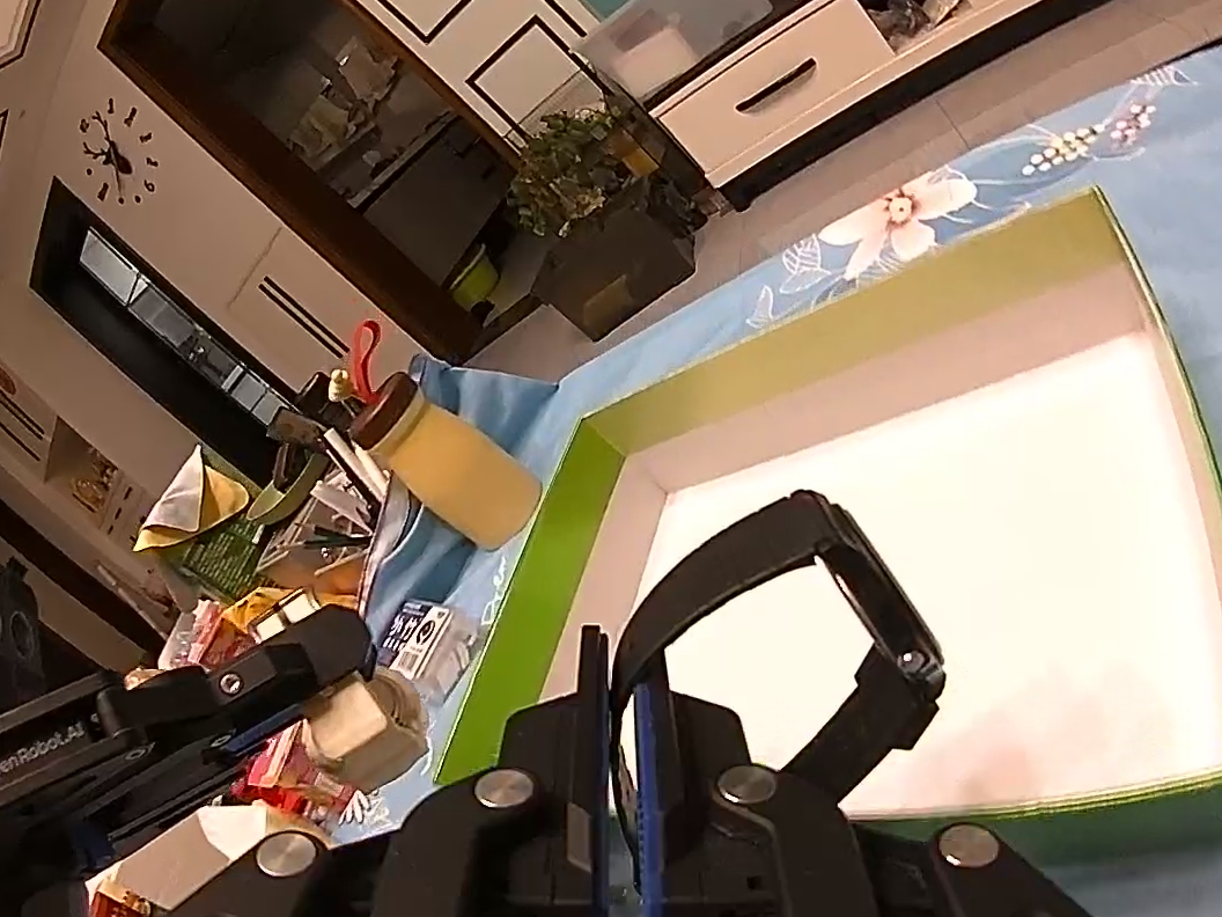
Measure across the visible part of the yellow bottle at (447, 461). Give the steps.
Real span ≈ 6.5 cm
Edges: (419, 499), (474, 427)
Span in pixels = sqrt((474 - 419)^2 + (499 - 427)^2) = 91 px
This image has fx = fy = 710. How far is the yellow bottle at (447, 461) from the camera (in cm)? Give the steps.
Distance from the camera = focal length * real span / span in pixels = 710 * 6.5 / 91 = 50.7 cm
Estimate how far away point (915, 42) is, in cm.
138.8
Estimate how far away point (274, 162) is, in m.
2.398
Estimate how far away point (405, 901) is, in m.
0.060
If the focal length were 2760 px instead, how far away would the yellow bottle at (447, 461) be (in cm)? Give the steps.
Distance from the camera = focal length * real span / span in pixels = 2760 * 6.5 / 91 = 197.1 cm
